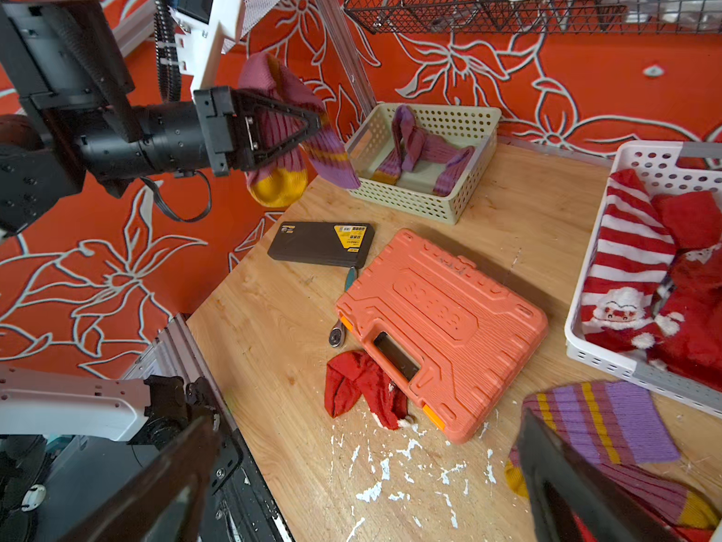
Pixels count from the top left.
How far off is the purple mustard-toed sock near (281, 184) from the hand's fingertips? 30.3cm
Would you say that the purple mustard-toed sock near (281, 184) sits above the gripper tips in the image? yes
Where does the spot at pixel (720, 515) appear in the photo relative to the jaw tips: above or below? below
